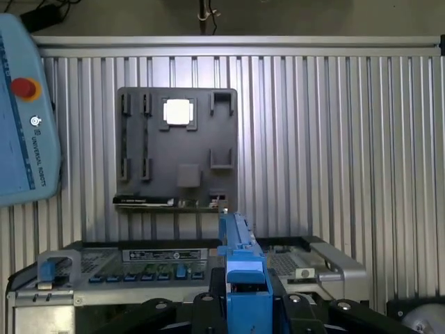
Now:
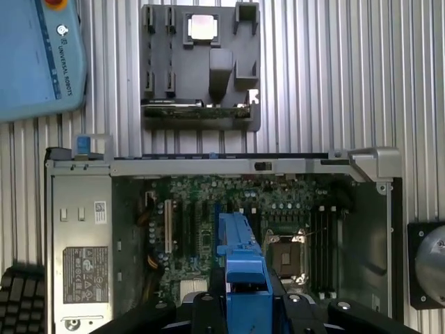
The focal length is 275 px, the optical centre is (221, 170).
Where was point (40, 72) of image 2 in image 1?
[14, 161]
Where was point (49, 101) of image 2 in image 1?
[23, 191]
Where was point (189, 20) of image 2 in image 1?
[164, 105]
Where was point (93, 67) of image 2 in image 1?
[69, 151]
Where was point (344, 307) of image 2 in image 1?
on the gripper
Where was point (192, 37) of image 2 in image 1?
[168, 122]
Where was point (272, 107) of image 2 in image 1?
[250, 187]
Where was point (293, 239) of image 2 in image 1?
hidden
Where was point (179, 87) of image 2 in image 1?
[154, 173]
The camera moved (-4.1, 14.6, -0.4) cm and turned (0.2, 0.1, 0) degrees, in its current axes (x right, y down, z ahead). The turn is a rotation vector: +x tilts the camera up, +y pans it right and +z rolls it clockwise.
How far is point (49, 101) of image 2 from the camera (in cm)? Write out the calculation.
In image 1: (23, 191)
Lens distortion: small
Without the rotation = (23, 191) rotated by (-0.2, -0.1, 0) degrees = (22, 192)
Parallax in y = 192 − 101 = 91 px
Pixels from centre = 192 − 170 = 22 px
Depth = (focal length × move down − pixels from centre × move ahead) ÷ parallax = (275 × 14.6 − 22 × (-0.4)) ÷ 91 = (4015 − (-8.8)) ÷ 91 = 4023.8 ÷ 91 = 44.2 cm
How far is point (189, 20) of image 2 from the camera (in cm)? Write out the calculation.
In image 1: (164, 105)
Lens distortion: small
Without the rotation = (164, 105) rotated by (-0.2, -0.1, 0) degrees = (164, 106)
Parallax in y = 106 − 20 = 86 px
Pixels from centre = 106 − 170 = -64 px
Depth = (focal length × move down − pixels from centre × move ahead) ÷ parallax = (275 × 14.6 − (-64) × (-0.4)) ÷ 86 = (4015 − 25.6) ÷ 86 = 3989.4 ÷ 86 = 46.4 cm
